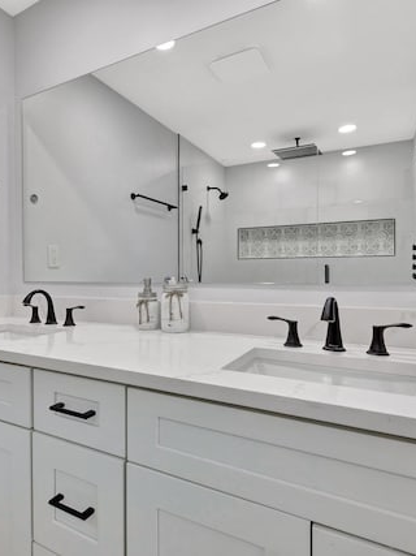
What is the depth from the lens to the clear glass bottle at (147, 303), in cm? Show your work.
Edge pixels: (147, 278), (147, 329)
Physical size across the view ~ 18.9 cm
Size in the image = 329 - 278 = 51 px
Focal length ~ 360 px
Depth = focal length * physical size / size in the image = 360 * 18.9 / 51 = 133.4 cm
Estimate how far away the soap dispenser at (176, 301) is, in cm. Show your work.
Edge pixels: (173, 276), (174, 332)
Physical size across the view ~ 19.3 cm
Size in the image = sqrt((174 - 173)**2 + (332 - 276)**2) = 56 px
Depth = focal length * physical size / size in the image = 360 * 19.3 / 56 = 124.1 cm
